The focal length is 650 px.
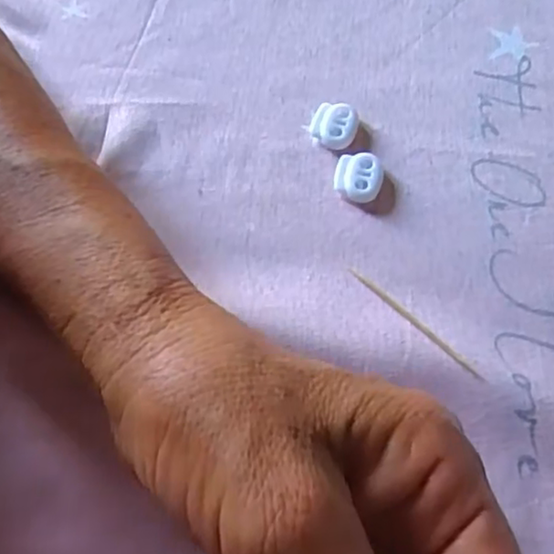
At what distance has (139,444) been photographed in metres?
0.16

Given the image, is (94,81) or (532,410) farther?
(94,81)

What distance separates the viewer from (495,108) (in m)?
0.28

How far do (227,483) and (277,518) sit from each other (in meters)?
0.01

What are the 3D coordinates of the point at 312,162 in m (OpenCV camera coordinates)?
(0.015, -0.049, 0.270)

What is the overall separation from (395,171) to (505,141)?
52 mm

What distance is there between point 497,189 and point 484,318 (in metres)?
0.06

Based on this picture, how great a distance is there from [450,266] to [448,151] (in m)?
0.05

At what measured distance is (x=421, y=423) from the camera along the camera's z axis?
0.540 feet

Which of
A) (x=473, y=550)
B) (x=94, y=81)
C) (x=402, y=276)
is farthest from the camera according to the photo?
(x=94, y=81)

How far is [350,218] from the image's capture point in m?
0.26

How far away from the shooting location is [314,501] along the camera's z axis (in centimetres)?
14.5

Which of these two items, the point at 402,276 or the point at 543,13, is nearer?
the point at 402,276

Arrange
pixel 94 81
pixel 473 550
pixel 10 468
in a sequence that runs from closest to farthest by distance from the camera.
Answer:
pixel 473 550
pixel 10 468
pixel 94 81

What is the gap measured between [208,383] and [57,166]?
88 mm

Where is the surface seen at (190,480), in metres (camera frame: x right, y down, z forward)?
(-0.019, 0.044, 0.152)

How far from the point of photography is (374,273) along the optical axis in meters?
0.25

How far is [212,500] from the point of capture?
5.83 inches

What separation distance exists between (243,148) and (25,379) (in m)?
0.12

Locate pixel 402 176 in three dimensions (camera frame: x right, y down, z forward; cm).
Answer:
(5.3, -4.3, 26.7)

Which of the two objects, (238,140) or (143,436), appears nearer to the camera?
(143,436)

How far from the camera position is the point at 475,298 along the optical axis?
0.814 feet

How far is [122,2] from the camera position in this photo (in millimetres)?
297
